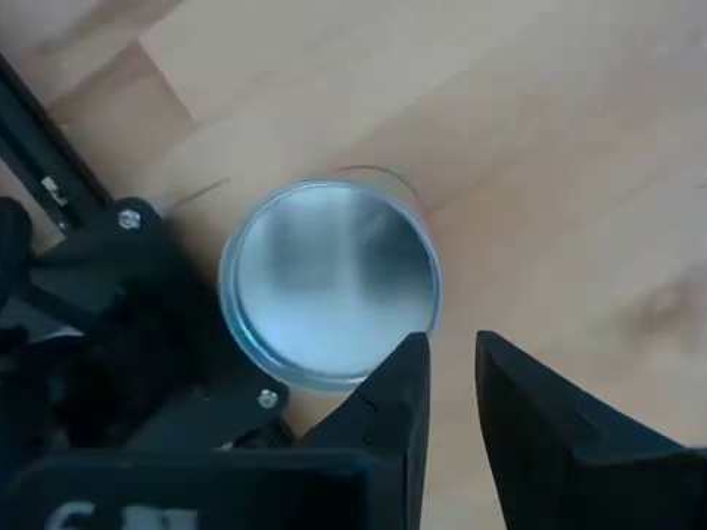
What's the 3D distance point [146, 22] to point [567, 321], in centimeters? approx. 25.2 centimeters
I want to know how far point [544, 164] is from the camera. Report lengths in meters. approx. 0.223 meters
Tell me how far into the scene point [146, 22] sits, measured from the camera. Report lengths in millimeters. approx. 229 millimeters
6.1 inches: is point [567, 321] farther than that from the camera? yes
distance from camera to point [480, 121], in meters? approx. 0.222 meters
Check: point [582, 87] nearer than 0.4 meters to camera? yes
